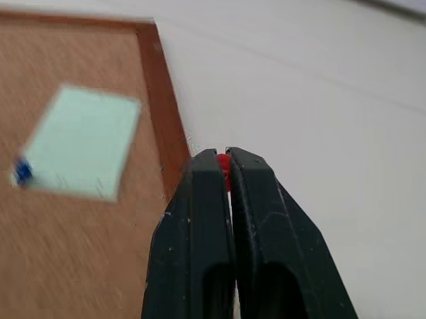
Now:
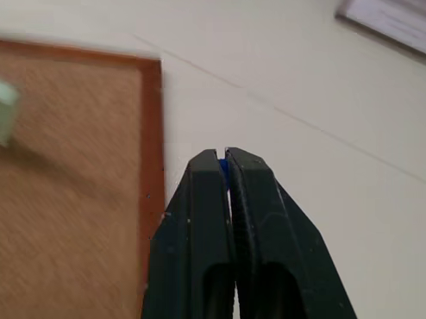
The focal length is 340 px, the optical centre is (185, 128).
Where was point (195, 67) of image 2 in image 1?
[190, 32]
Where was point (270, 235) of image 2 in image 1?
on the gripper
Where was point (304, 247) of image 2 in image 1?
on the gripper
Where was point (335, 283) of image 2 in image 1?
on the gripper
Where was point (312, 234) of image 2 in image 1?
on the gripper
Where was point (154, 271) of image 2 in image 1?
on the gripper
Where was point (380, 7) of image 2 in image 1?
out of view
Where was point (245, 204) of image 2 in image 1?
on the gripper
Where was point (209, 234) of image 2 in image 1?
on the gripper
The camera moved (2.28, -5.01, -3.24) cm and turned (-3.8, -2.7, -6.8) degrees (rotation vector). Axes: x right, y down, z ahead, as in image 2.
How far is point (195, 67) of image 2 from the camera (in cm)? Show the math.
In image 1: (190, 32)
Lens distortion: small
With the camera's turn undone = (190, 32) rotated by (3.8, 2.7, 6.8) degrees = (219, 9)
Shift in y = 9 − 67 = -58 px
Pixels from centre = 9 − 128 = -119 px
Depth = (focal length × move down − pixels from centre × move ahead) ÷ shift = (340 × (-5.01) − (-119) × (-3.24)) ÷ (-58) = (-1703.4 − 385.56) ÷ (-58) = -2088.96 ÷ (-58) = 36.0 cm
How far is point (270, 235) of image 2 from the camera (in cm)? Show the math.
In image 1: it moves with the camera, so can't triangulate
Estimated depth ≈ 6.2 cm
